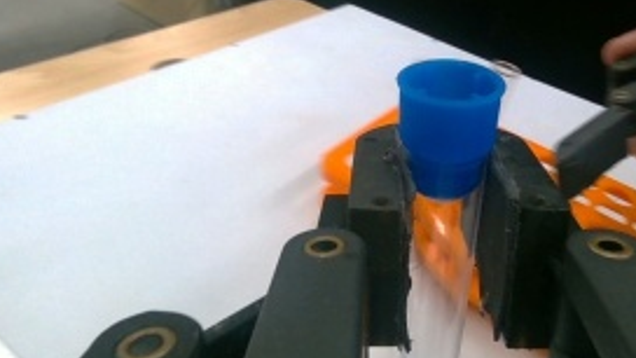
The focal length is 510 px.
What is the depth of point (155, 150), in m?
0.351
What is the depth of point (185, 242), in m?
0.290
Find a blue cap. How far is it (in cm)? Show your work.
Location: (450, 87)
Edges: (451, 59), (451, 197)
Size in the image = 197 - 59 = 138 px
Real size ≈ 2.6 cm
Depth = focal length * real size / size in the image = 510 * 2.6 / 138 = 9.6 cm
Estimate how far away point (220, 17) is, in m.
0.597
